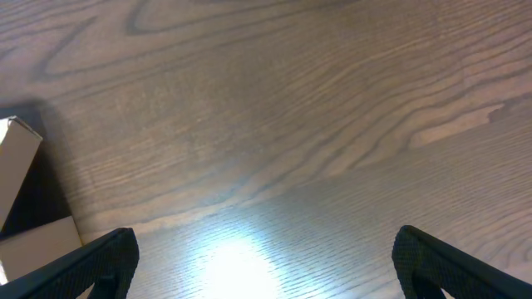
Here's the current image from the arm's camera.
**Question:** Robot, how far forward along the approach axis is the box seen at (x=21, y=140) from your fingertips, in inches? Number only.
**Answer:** 8.7

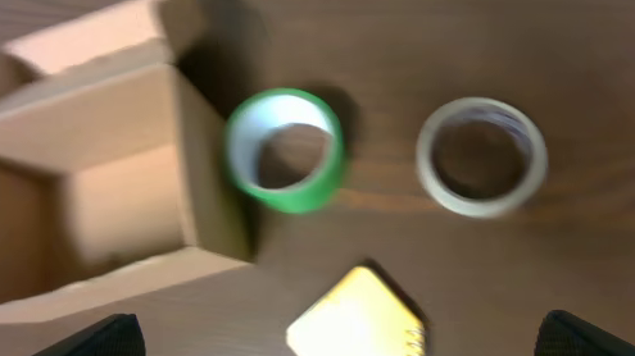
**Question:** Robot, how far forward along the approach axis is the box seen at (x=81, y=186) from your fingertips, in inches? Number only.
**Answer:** 10.9

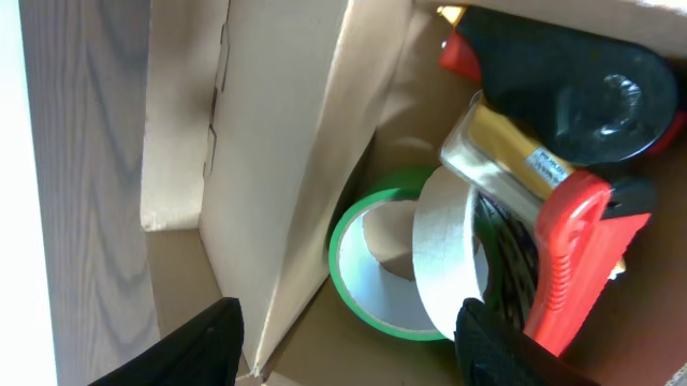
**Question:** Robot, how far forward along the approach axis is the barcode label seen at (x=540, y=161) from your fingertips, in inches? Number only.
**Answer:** 2.2

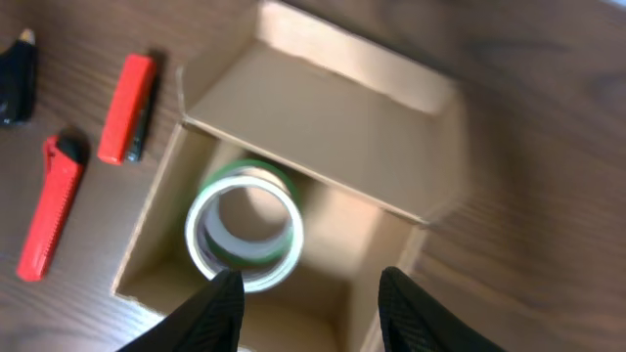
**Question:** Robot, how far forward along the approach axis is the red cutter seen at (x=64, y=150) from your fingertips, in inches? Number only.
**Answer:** 8.4

